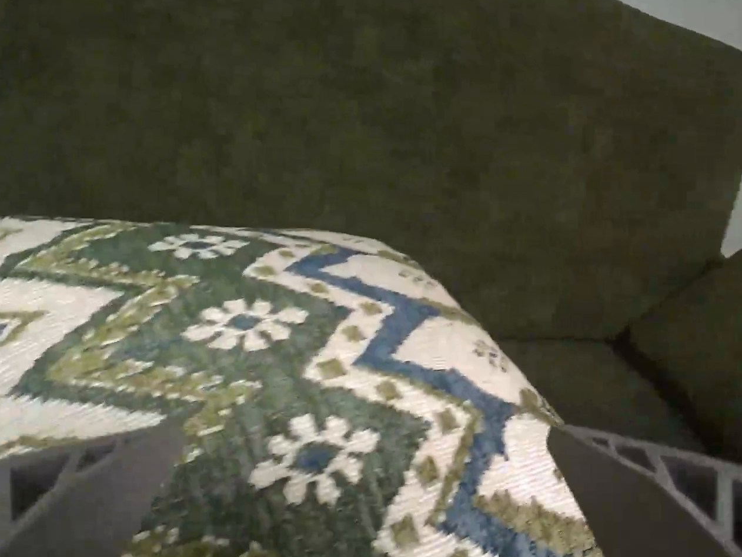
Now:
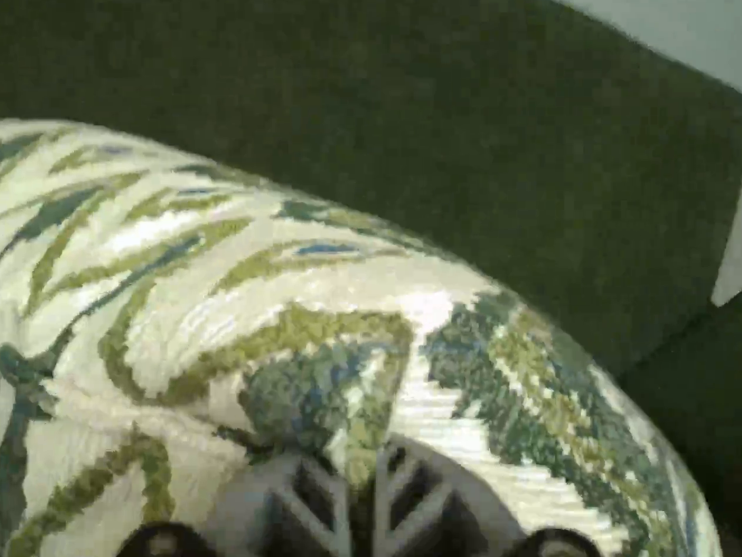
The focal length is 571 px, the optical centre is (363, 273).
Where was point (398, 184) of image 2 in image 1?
[407, 154]
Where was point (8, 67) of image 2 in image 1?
[71, 69]
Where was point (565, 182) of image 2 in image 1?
[565, 147]
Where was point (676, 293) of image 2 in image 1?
[682, 247]
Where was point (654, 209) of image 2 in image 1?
[654, 170]
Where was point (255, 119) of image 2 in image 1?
[280, 103]
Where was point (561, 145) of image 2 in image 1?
[559, 113]
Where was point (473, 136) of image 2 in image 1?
[475, 109]
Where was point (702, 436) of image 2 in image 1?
[700, 380]
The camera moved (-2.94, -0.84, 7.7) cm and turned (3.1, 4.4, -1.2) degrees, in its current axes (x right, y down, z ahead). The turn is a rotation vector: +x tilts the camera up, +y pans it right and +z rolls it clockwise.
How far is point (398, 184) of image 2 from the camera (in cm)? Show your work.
Match in image 1: (407, 154)
Lens distortion: small
With the camera's turn undone = (407, 154) rotated by (-3.1, -4.4, 1.2) degrees = (365, 187)
Disparity in x = 365 - 398 = -33 px
Pixels from centre = 365 - 363 = 2 px
Depth = (focal length * move right - pixels from centre * move ahead) / disparity = (571 * (-2.94) - 2 * 7.7) / (-33) = (-1678.74 - 15.4) / (-33) = -1694.14 / (-33) = 51.3 cm
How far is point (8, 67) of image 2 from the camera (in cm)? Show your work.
Match in image 1: (71, 69)
Lens distortion: too large to triangulate
Depth by eye ~ 38.7 cm
